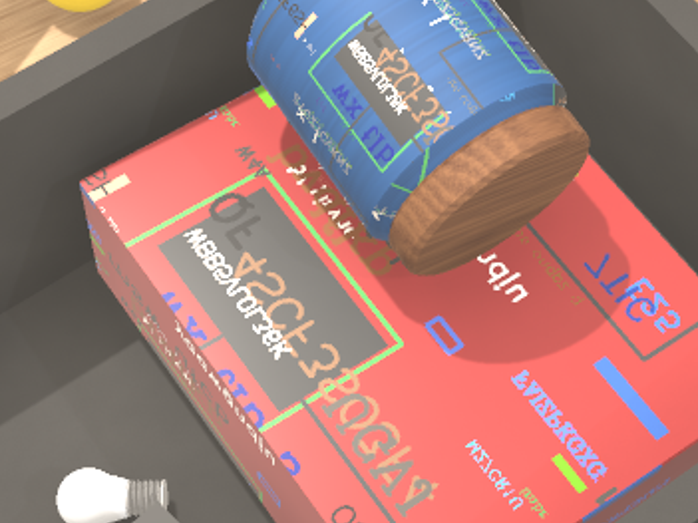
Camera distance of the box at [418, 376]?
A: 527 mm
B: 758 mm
A: 527 mm
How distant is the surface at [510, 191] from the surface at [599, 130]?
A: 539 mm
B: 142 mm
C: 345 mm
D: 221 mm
B: 142 mm
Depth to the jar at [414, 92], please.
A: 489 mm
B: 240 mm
A: 489 mm
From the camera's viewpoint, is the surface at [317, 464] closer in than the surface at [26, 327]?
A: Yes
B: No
A: Yes
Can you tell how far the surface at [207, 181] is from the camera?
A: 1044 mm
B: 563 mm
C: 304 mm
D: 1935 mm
B: 563 mm
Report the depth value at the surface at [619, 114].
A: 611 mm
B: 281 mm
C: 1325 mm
A: 611 mm
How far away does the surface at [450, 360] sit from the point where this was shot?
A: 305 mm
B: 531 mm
B: 531 mm
